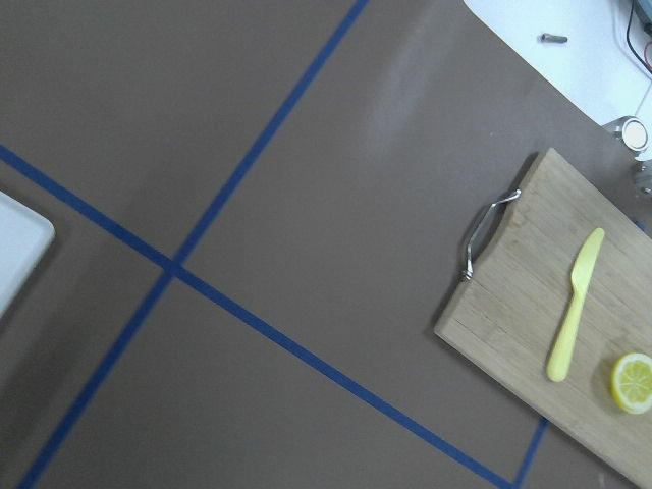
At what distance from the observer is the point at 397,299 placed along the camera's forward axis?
0.467 metres

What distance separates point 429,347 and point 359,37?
0.319m

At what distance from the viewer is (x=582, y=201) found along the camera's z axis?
1.697 ft

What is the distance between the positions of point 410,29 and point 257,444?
0.434 metres

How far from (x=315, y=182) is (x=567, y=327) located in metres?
0.303

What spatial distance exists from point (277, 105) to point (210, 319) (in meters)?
0.208

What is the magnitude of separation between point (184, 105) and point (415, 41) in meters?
0.245

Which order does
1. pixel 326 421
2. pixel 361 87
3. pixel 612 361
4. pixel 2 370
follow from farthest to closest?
pixel 612 361 → pixel 361 87 → pixel 326 421 → pixel 2 370

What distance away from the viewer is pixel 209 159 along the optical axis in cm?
42.8

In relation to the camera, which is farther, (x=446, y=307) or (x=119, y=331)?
(x=446, y=307)

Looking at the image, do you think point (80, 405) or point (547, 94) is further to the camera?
point (547, 94)

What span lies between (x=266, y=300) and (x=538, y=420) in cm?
31.7

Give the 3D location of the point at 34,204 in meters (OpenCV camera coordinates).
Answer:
(-0.240, -0.035, 0.388)

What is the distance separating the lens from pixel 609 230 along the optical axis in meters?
0.525

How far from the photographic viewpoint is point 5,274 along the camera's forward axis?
0.377 meters

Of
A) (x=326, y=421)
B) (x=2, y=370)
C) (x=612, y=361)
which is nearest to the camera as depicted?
(x=2, y=370)

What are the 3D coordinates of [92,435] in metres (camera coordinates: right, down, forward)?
(-0.192, 0.154, 0.387)

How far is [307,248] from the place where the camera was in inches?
17.59

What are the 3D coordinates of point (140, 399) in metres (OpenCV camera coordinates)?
(-0.157, 0.129, 0.399)

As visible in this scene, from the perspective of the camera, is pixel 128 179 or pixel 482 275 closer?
pixel 128 179

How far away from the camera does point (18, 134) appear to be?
388 millimetres

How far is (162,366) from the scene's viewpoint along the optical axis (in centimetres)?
40.6

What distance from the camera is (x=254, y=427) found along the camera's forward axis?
422 mm
